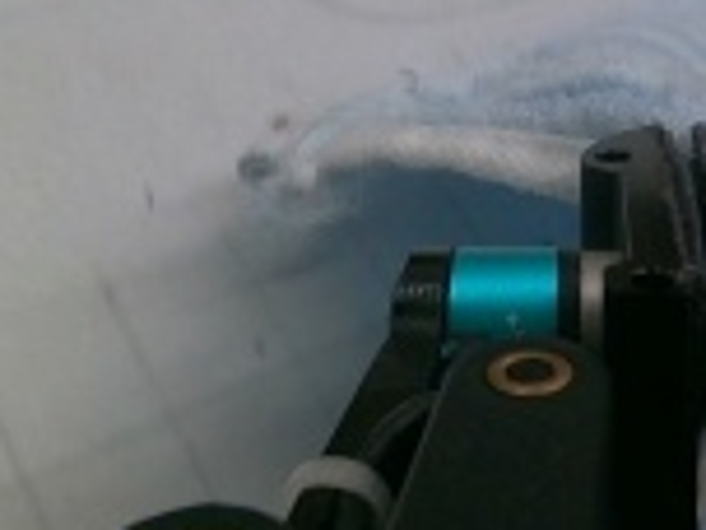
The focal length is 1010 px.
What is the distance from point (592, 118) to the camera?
6.14 inches

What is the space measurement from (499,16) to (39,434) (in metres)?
0.12

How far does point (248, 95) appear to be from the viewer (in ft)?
0.62

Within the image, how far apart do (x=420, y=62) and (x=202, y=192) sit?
0.05 meters

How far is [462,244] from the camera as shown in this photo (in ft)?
0.58

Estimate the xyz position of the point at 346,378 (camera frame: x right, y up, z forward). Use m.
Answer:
(0.000, -0.017, 0.161)

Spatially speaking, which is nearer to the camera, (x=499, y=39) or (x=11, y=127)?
(x=11, y=127)

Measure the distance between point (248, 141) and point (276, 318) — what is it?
35mm

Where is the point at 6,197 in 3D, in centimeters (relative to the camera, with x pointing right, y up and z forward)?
(-5.1, 1.1, 16.8)

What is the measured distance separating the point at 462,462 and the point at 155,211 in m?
0.12

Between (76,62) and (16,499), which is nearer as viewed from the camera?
(16,499)

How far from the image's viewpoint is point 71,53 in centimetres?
18.6

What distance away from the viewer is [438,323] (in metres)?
0.09

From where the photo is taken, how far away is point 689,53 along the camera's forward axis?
0.667 ft

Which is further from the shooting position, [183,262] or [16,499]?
[183,262]

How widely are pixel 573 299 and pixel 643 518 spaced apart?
0.74 inches

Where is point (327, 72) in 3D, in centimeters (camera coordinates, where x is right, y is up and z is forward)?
(-0.4, 3.7, 19.4)

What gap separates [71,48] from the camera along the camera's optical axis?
0.19m

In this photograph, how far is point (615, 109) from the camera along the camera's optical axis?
0.512 feet

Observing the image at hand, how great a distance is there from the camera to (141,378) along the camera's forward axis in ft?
0.51

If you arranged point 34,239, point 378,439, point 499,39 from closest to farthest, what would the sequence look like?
point 378,439, point 34,239, point 499,39

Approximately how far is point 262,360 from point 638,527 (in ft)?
0.28

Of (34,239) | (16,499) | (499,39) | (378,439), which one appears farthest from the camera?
(499,39)
